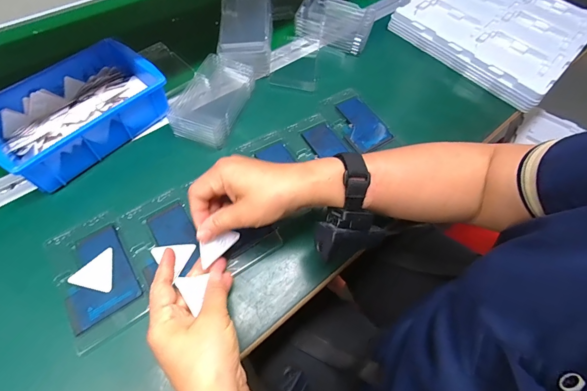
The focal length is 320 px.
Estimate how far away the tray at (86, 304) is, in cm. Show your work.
Edges: (69, 228), (117, 333)
True size ≈ 12.2 cm
Size in pixels = √((117 − 69)² + (333 − 228)²) = 115 px
Depth = focal length × true size ÷ size in pixels = 320 × 12.2 ÷ 115 = 33.9 cm
